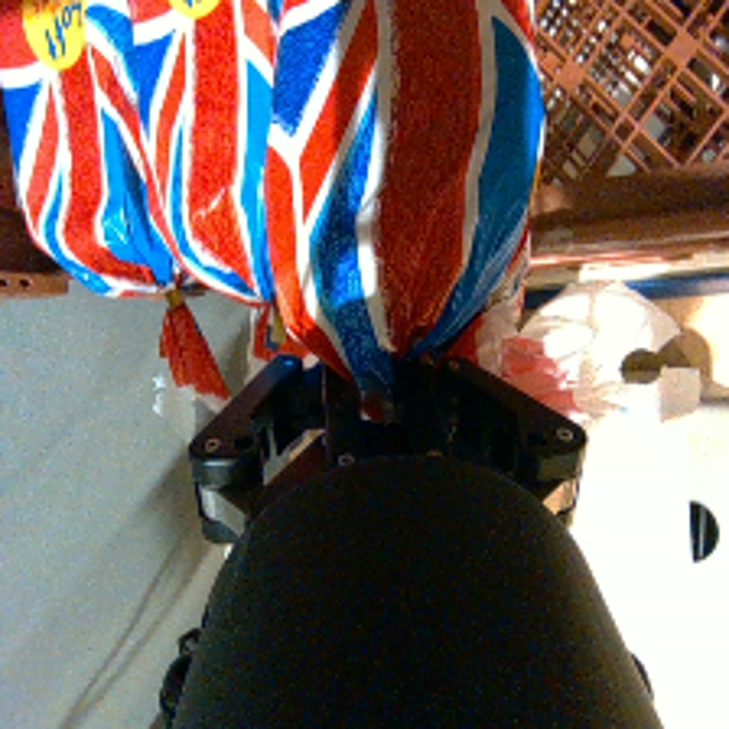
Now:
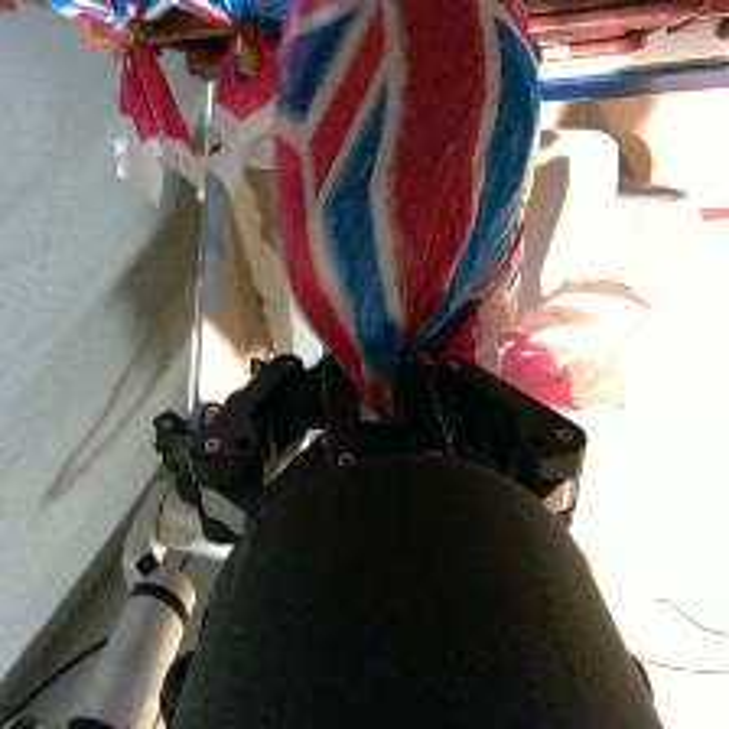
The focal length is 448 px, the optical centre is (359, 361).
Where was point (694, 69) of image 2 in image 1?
out of view
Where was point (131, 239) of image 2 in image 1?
[171, 444]
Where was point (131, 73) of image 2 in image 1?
[170, 331]
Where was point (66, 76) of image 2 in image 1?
[119, 314]
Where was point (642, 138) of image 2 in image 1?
[696, 331]
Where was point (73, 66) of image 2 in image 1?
[126, 304]
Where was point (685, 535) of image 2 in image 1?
out of view
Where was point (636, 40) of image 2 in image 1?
[676, 251]
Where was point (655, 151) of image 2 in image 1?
[712, 344]
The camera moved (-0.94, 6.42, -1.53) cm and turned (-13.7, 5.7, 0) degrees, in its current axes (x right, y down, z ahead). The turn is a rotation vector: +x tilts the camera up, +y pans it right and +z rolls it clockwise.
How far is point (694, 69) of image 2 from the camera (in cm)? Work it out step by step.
Match in image 1: out of view, so can't triangulate
Estimated depth: about 52.6 cm
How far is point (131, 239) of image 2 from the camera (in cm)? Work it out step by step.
Match in image 1: (171, 444)
Lens distortion: too large to triangulate
Estimated depth: about 58.3 cm
